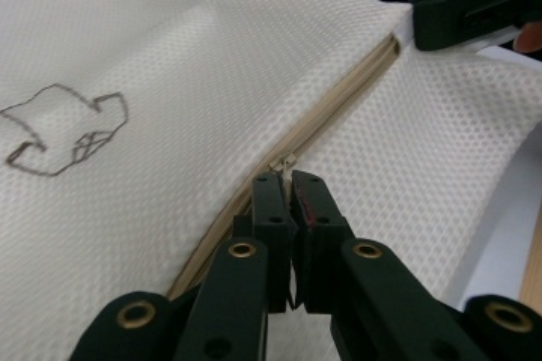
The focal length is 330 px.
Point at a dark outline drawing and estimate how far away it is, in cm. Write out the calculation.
Pixel: (62, 131)
Edge pixels: (10, 152), (122, 94)
Span in the image = √((122 - 10)² + (152 - 94)²) = 126 px
Physical span ≈ 6.5 cm
Distance = focal length · physical span / span in the image = 330 · 6.5 / 126 = 17.0 cm
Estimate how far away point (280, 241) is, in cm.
7.7
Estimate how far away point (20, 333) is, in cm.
9.5
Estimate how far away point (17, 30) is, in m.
0.22
